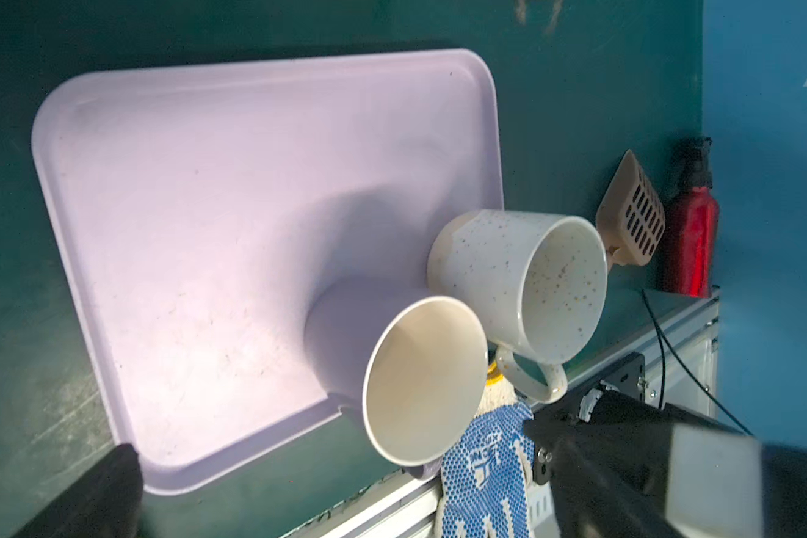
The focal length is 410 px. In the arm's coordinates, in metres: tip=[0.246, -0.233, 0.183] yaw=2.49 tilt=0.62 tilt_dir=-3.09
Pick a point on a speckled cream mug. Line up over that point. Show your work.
Speckled cream mug: at (520, 282)
Where the gripper would land: (201, 291)
Gap right in the picture ≈ 0.161 m
Gap up in the picture ≈ 0.006 m
Picture right, in the arm's axes = (cos(yaw), sin(yaw)) = (cos(2.49), sin(2.49)) = (-0.795, 0.606)
Picture up, in the arm's axes = (-sin(yaw), cos(yaw)) = (-0.606, -0.795)
Move = gap right × picture right + gap up × picture up = 0.161 × (-0.795, 0.606) + 0.006 × (-0.606, -0.795) = (-0.132, 0.093) m
New position = tip + move = (0.246, -0.233) + (-0.132, 0.093) = (0.114, -0.140) m
Length of the move = √((-0.132)² + 0.093²) = 0.161 m
Already lined up (within 0.02 m)? 0.161 ≥ 0.02, so no
